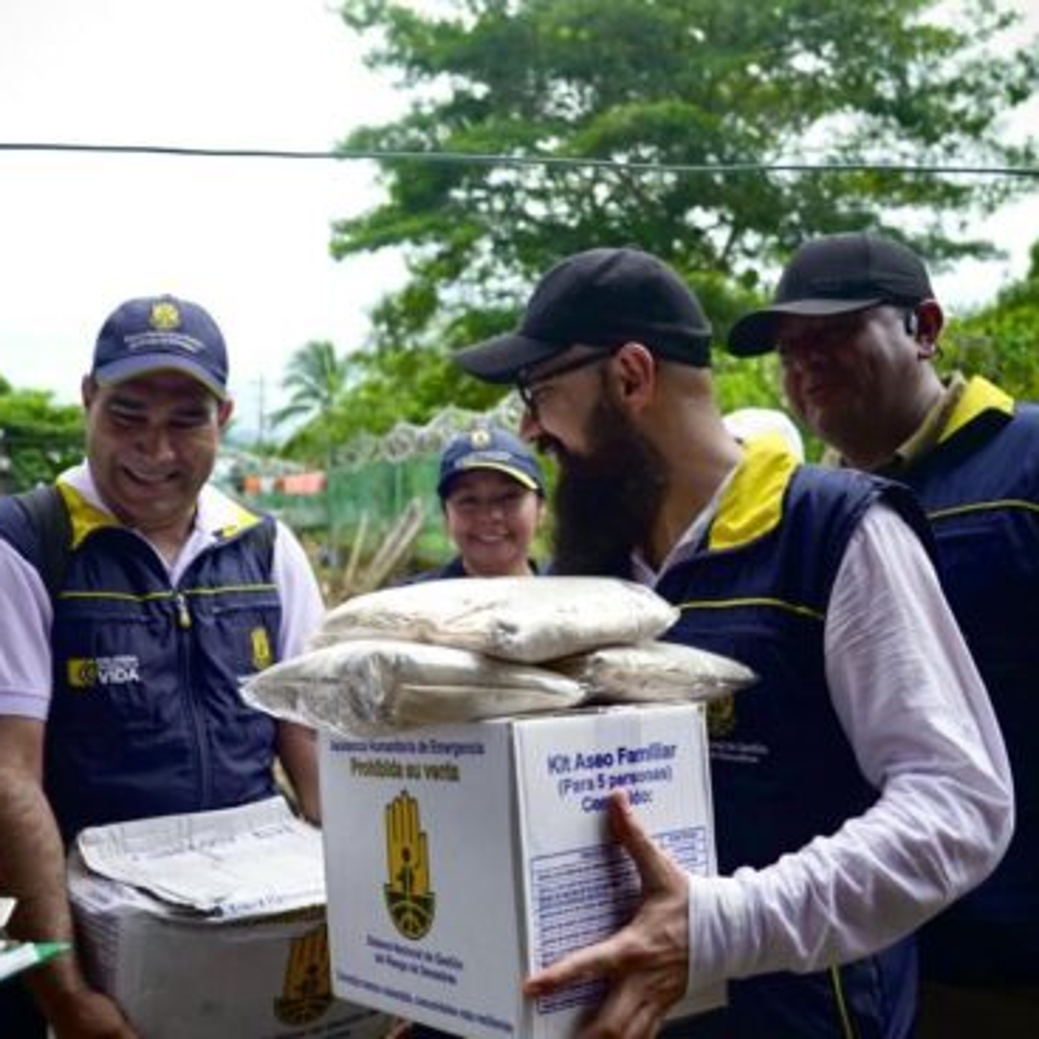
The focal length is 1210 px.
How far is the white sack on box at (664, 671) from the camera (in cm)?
157.1
